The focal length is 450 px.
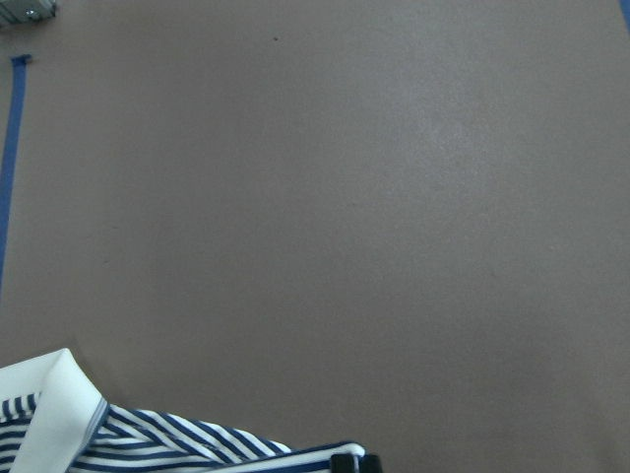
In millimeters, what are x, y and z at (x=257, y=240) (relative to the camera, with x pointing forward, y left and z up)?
(264, 34, -3)

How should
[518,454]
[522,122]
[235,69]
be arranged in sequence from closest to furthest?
[518,454] → [522,122] → [235,69]

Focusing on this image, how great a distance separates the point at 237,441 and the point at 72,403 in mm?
91

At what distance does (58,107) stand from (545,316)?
33.0 centimetres

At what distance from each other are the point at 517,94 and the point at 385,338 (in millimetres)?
162

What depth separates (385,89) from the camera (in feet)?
0.918

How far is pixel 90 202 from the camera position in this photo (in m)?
0.287

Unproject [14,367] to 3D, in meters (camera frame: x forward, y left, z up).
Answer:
(0.256, 0.171, -0.075)

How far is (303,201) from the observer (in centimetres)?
26.7

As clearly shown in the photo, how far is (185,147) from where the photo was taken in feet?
0.947

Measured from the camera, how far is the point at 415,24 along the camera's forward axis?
290 mm

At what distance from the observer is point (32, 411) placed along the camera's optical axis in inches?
9.66

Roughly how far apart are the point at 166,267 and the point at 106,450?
100 millimetres

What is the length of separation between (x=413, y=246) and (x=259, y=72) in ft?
0.498

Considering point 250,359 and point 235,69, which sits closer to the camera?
point 250,359

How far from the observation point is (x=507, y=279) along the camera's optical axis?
0.237m

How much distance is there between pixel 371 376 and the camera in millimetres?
234

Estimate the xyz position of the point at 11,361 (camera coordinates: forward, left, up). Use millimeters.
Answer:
(265, 178, -74)

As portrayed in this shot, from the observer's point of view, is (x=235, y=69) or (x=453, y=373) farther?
(x=235, y=69)

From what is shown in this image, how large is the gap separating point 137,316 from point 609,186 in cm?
27.1

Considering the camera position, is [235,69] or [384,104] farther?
[235,69]

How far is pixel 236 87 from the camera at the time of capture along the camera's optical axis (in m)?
0.296

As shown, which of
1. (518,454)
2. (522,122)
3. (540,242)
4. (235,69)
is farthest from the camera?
(235,69)
